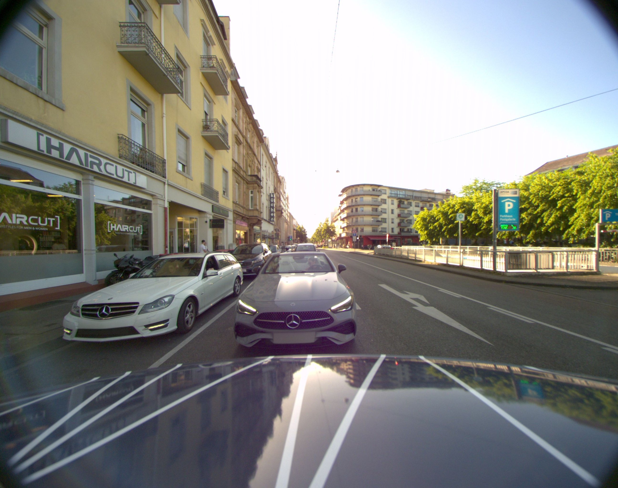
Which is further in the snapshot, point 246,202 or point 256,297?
point 246,202

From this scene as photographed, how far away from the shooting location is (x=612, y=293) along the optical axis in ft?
23.0

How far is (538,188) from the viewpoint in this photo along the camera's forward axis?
1854 centimetres

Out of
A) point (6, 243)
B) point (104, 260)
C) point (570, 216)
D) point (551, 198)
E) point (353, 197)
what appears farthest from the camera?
point (353, 197)

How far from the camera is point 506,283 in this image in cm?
857

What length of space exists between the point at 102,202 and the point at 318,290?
8.24m

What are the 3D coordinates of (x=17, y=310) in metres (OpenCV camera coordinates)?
(-6.69, 1.47, 4.95)

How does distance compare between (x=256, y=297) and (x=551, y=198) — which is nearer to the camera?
(x=256, y=297)

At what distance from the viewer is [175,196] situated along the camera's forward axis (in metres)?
10.9

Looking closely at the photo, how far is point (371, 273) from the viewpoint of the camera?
39.2ft

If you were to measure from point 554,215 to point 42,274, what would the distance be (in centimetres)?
2879

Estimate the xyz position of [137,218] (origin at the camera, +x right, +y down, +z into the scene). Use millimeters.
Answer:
(-7404, -1193, 9299)

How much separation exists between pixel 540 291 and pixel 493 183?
47.3 m

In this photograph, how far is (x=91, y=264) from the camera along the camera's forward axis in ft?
21.9

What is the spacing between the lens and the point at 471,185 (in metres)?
41.2

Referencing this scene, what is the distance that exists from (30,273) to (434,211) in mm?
37181

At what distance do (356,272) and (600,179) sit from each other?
1757 cm

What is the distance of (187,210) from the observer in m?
13.6

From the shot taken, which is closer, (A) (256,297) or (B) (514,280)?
(A) (256,297)

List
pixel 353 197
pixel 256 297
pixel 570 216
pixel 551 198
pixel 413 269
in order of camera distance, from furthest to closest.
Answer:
pixel 353 197 > pixel 551 198 > pixel 570 216 > pixel 413 269 > pixel 256 297

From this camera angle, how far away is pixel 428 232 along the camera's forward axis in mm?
32249

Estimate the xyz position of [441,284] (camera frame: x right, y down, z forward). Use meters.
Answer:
(5.35, 1.54, 8.85)

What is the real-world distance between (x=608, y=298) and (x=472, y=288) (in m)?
3.24
